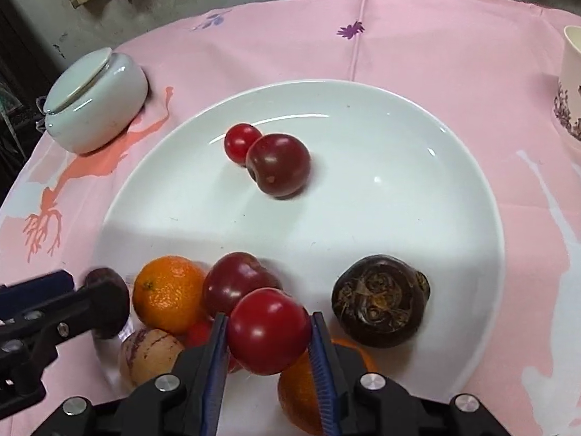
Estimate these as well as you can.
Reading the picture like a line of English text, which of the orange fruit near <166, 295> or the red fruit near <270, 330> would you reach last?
the red fruit
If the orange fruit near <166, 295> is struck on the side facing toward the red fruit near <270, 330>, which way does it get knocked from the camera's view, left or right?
left
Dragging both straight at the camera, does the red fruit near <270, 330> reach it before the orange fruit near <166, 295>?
yes
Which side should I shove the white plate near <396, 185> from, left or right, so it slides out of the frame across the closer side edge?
left
